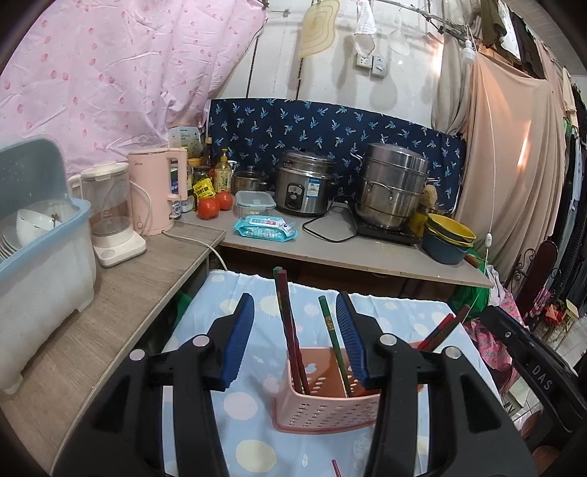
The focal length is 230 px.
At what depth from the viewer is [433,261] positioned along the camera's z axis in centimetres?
76.0

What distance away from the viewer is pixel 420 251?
82.8 cm

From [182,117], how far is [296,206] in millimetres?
716

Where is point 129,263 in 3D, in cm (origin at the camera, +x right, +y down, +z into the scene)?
(-39.1, 6.0, 43.1)

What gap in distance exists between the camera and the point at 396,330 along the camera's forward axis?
450 millimetres

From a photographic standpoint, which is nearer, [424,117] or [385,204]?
[385,204]

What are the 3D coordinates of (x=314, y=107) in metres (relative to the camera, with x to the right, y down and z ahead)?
(0.104, -0.653, 0.993)

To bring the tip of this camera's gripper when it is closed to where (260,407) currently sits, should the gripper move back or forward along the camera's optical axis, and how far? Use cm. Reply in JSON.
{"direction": "forward", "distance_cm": 12.8}

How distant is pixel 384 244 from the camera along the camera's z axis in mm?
833

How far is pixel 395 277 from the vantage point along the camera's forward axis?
0.782m

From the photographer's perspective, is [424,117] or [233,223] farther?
[424,117]

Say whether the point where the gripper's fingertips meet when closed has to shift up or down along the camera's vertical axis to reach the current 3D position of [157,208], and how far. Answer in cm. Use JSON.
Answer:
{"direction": "up", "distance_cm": 11.8}

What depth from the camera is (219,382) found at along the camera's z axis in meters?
0.062

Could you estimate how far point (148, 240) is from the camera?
53.5 cm

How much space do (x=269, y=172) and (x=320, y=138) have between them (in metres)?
0.333

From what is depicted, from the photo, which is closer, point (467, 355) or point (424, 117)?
point (467, 355)

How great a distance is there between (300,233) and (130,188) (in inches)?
22.49

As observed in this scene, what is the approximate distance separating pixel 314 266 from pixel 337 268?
7.4 centimetres

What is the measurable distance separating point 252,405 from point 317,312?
260 millimetres

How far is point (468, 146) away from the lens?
2.854ft

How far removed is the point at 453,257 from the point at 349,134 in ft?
2.481

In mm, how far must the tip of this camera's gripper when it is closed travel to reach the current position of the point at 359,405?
166

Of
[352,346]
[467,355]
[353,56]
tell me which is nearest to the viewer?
[352,346]

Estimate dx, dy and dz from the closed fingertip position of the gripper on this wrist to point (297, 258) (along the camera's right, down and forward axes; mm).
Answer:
(10, 24, 533)

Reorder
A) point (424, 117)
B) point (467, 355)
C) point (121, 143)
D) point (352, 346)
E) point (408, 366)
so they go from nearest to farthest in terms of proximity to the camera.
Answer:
point (408, 366)
point (352, 346)
point (467, 355)
point (121, 143)
point (424, 117)

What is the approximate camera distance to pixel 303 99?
3.539ft

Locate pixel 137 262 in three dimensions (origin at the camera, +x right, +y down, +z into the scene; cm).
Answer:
(-37.2, 5.7, 44.3)
